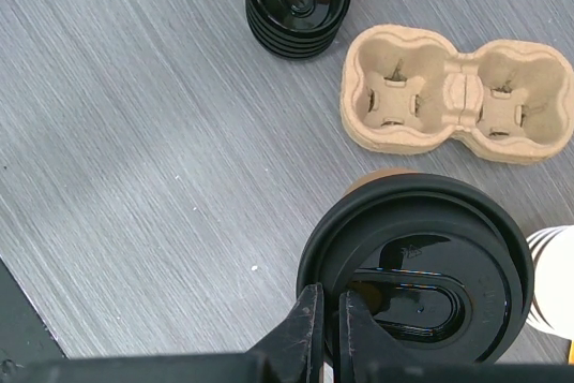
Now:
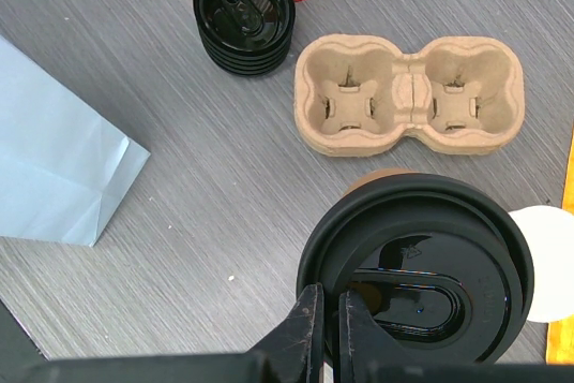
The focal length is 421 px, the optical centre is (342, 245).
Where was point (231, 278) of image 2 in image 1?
[255, 268]
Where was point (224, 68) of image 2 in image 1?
[266, 47]
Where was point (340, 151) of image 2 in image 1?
[383, 147]
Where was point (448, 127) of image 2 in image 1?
[492, 132]
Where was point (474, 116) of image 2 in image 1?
[519, 124]
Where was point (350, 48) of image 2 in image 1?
[405, 41]
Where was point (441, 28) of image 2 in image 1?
[491, 30]
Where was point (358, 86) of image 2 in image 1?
[404, 81]
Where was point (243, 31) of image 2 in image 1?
[292, 10]
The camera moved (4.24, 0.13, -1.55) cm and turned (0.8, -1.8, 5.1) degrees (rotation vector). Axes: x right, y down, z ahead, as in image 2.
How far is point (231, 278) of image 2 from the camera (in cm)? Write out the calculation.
Match in image 1: (255, 268)
Lens distortion: small
Without the rotation = (255, 268) rotated by (-0.8, 1.8, -5.1) degrees = (271, 281)
Parallax in x = 271 - 231 = 40 px
Pixels from centre = 271 - 342 = -71 px
Depth = (focal length · move right - pixels from centre · move ahead) / parallax = (421 · 4.24 - (-71) · (-1.55)) / 40 = (1785.04 - 110.05) / 40 = 1674.99 / 40 = 41.9 cm
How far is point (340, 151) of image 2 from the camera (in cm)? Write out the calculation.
Match in image 1: (383, 147)
Lens distortion: small
Without the rotation = (383, 147) rotated by (-0.8, 1.8, -5.1) degrees = (388, 149)
Parallax in x = 388 - 340 = 48 px
Pixels from centre = 388 - 342 = 46 px
Depth = (focal length · move right - pixels from centre · move ahead) / parallax = (421 · 4.24 - 46 · (-1.55)) / 48 = (1785.04 - (-71.3)) / 48 = 1856.34 / 48 = 38.7 cm
